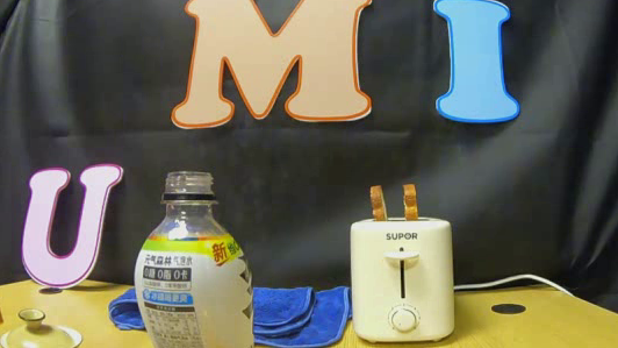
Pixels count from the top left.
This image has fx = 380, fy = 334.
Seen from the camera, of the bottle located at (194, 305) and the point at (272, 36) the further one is the point at (272, 36).
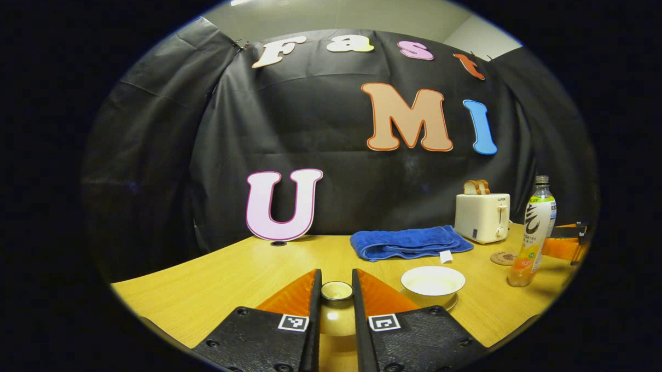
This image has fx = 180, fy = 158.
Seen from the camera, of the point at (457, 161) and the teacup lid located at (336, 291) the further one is the point at (457, 161).
